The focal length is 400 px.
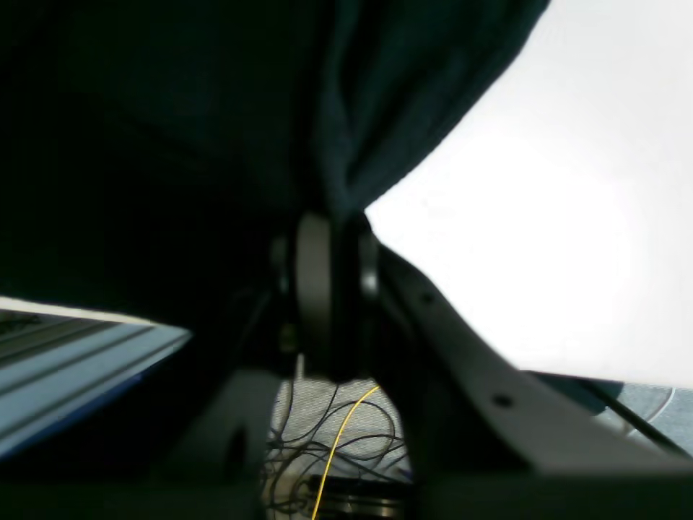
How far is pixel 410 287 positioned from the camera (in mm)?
84

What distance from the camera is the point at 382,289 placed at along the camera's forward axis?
0.088 meters

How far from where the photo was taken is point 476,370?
2.41 inches

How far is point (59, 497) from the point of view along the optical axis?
0.123 ft

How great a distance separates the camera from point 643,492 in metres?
0.038

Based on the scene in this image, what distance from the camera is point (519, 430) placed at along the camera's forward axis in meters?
0.050

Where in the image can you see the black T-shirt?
(112, 138)
